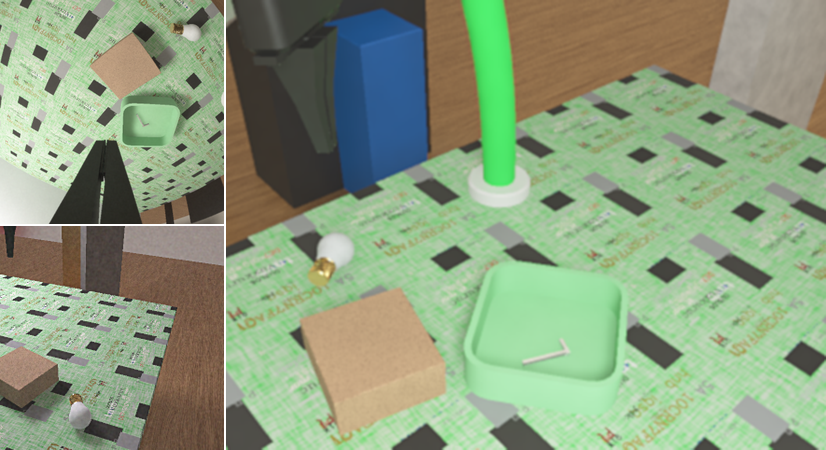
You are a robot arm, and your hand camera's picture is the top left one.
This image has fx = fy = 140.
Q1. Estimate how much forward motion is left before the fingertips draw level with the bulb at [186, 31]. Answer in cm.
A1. 23.1cm.

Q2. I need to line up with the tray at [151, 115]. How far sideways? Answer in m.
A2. Right 0.109m.

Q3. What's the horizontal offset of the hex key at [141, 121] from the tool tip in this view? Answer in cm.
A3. Right 8.0cm.

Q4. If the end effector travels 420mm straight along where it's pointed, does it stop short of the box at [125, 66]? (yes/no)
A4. No.

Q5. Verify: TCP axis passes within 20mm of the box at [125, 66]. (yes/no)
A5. No.

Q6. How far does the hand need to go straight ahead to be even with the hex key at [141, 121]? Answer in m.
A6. 0.290m.

